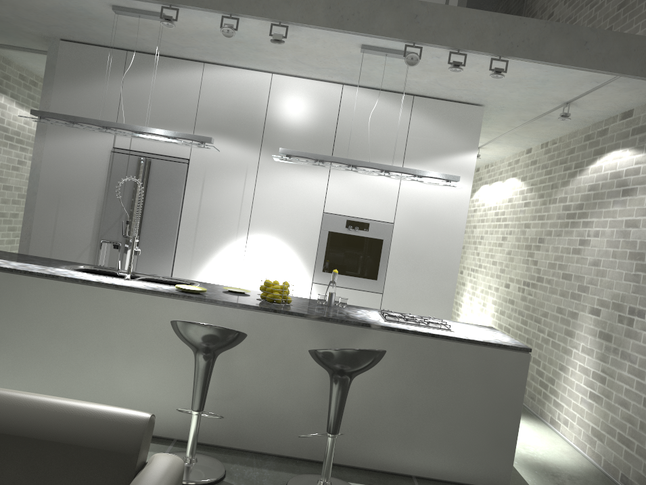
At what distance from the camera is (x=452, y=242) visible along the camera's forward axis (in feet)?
19.4

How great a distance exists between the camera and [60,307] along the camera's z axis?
397 centimetres

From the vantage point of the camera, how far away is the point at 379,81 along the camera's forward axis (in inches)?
221

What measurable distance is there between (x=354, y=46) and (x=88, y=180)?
2943 mm

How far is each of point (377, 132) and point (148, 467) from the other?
4.23 m

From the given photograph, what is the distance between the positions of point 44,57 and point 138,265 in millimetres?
2604

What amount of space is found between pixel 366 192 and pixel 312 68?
1272 millimetres

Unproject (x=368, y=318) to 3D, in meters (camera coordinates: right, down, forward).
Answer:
(0.32, 0.54, 4.23)

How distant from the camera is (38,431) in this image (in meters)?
2.29

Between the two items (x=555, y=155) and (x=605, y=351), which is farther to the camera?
(x=555, y=155)

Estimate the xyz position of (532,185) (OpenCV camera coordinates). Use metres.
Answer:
(2.58, -0.70, 7.42)

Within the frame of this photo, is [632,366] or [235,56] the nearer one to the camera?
[632,366]

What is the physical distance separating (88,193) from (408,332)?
358 cm

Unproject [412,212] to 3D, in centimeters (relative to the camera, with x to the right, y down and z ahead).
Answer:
(88, -30, 589)

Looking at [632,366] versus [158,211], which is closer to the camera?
[632,366]

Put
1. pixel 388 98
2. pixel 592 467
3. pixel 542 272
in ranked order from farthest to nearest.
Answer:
1. pixel 542 272
2. pixel 388 98
3. pixel 592 467

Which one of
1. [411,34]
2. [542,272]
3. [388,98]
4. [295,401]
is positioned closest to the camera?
[295,401]

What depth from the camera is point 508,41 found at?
4.37 metres

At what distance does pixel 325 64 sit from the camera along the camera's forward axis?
5.32m

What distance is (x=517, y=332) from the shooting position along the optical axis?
713 centimetres

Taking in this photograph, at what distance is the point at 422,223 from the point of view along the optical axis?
5890 millimetres

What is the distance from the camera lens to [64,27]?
5.40 meters

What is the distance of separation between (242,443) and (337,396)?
0.92 meters
